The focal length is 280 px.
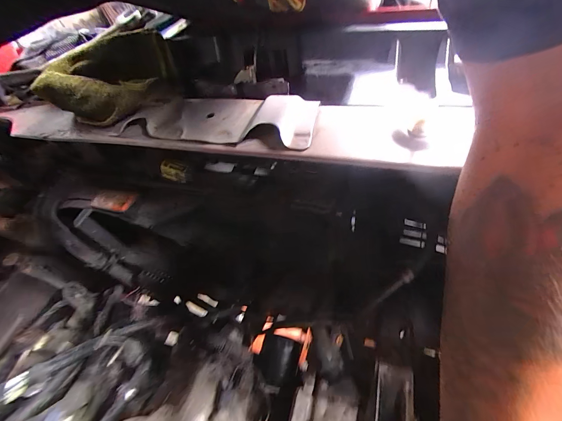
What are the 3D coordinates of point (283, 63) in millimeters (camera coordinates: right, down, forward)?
(3, -181, 341)

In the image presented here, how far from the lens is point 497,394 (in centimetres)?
9.8

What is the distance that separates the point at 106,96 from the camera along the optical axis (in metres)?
0.273

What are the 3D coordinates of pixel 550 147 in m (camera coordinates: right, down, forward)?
(0.100, -0.023, 0.103)

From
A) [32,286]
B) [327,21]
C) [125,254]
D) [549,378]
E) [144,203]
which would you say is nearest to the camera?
[549,378]

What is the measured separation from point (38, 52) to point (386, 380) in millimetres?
677

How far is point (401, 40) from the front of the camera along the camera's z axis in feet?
0.902

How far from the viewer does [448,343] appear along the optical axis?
135 millimetres

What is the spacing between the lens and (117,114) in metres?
0.261

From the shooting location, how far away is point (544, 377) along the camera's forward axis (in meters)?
0.091

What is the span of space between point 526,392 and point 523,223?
0.059 meters

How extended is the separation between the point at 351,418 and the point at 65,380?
1.147ft

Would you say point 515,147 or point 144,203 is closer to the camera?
point 515,147

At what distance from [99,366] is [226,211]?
267 millimetres

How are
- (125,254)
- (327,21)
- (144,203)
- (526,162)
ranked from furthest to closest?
(125,254) > (144,203) > (327,21) > (526,162)

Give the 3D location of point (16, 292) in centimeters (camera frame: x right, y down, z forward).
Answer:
(-51.8, 16.1, 54.1)

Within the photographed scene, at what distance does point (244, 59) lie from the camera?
363 millimetres

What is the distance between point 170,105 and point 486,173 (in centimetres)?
25.8

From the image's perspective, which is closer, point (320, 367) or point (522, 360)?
point (522, 360)

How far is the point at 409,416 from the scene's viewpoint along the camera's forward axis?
322 mm

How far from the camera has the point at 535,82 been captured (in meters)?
0.113

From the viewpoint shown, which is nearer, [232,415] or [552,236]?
[552,236]
